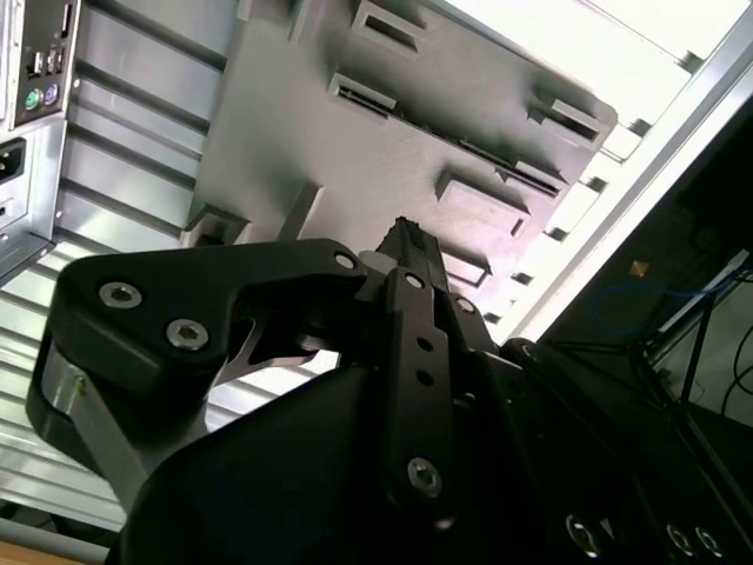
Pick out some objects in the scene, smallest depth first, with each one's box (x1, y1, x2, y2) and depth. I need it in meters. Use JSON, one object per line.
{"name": "gray plate with slots", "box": [196, 0, 617, 310], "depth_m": 0.274}
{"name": "blue cable", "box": [589, 267, 748, 337], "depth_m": 1.243}

